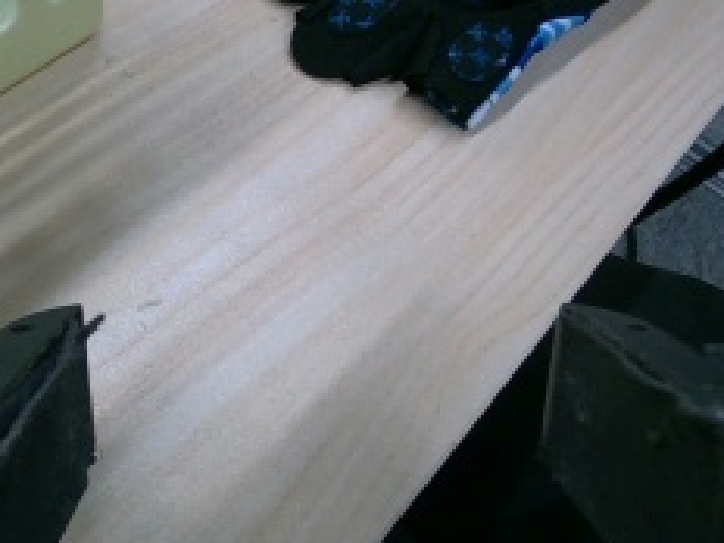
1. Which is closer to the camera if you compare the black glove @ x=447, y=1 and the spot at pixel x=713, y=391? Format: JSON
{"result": "spot at pixel x=713, y=391"}
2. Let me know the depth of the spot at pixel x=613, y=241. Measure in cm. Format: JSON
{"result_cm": 16.5}
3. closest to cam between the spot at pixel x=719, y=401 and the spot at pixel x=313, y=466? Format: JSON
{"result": "spot at pixel x=719, y=401"}
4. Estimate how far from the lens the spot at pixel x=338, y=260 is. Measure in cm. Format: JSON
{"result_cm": 14.0}
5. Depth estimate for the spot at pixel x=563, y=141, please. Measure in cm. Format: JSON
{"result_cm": 17.8}
